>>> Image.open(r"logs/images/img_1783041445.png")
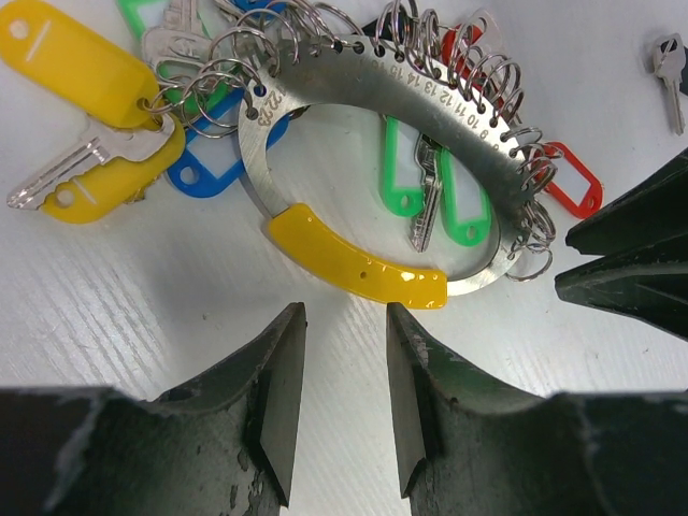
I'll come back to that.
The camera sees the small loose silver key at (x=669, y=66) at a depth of 22.6 centimetres.
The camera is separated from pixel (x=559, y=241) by 20.9 centimetres.
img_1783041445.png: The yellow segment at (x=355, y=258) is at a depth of 16.3 centimetres.
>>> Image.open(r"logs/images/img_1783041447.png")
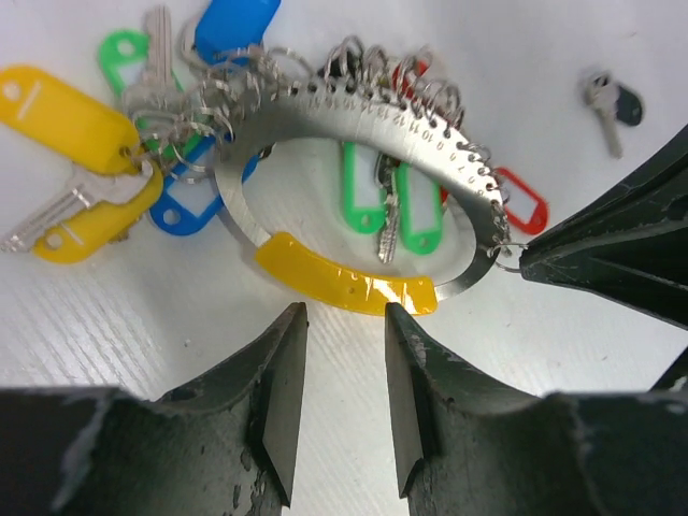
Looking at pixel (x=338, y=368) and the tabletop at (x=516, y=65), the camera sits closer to pixel (x=338, y=368).
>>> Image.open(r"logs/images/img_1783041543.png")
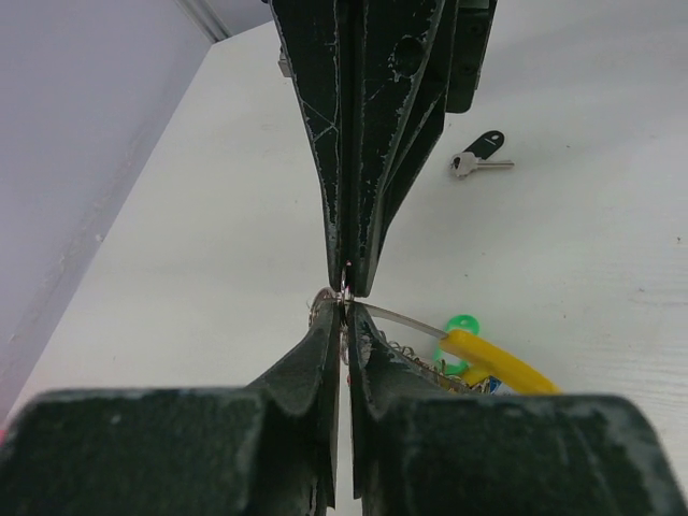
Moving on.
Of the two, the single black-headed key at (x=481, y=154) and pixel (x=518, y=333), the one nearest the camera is pixel (x=518, y=333).
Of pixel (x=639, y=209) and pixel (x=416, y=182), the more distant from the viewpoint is pixel (x=416, y=182).
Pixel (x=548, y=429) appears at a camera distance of 3.2 centimetres.
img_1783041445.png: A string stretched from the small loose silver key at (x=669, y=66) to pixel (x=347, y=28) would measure 18.7 centimetres.
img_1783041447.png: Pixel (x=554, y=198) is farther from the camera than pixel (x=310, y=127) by 8.7 centimetres.
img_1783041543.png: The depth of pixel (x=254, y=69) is 63.8 centimetres.
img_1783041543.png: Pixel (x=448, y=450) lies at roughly 3.2 centimetres from the camera.
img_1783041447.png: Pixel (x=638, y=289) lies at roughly 16.5 centimetres from the camera.
